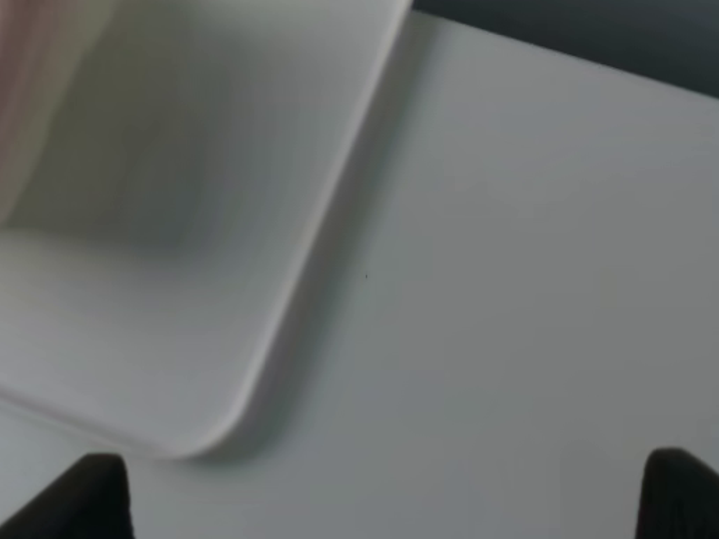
[request] The surface at <112, 260> and the surface at <610, 436>: distance? Give it in cm. Tell me briefly.
[reply] Looks like 23.0 centimetres.
[request] Compute the depth of the surface at <610, 436> in camera coordinates. Give it in cm. Tell me briefly.
[reply] 36.5 centimetres or so.
[request] How far is the surface at <190, 260> located from the surface at <669, 402>? Give it in cm. Tell me briefly.
[reply] Around 21.7 centimetres, point to point.
[request] What is the distance between the camera and the surface at <362, 250>? Give it in cm. Tell me briefly.
[reply] 38.1 centimetres, roughly.
